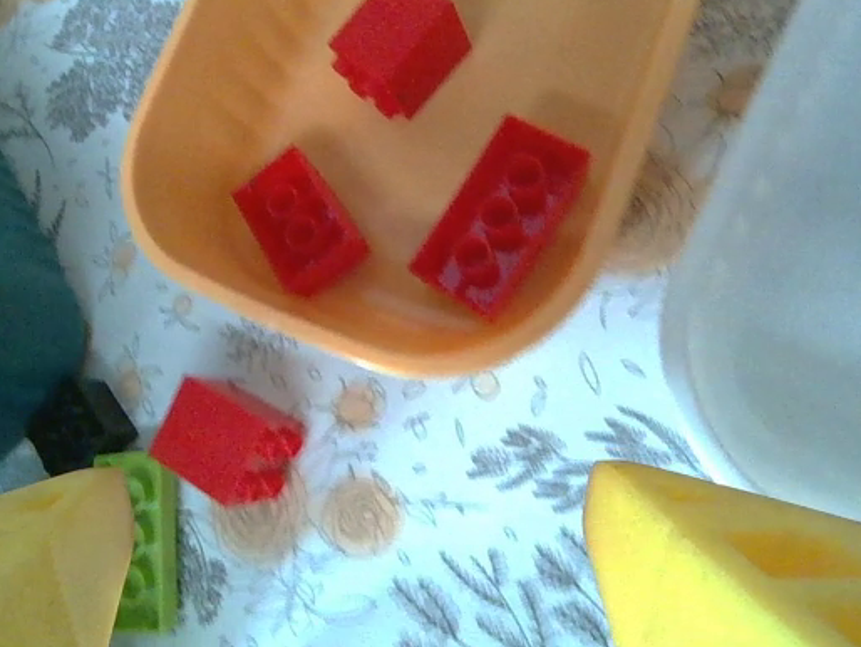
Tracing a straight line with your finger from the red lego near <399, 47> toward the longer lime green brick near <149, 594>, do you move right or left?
left
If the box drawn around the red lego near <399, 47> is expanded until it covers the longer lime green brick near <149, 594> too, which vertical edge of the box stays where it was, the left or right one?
right
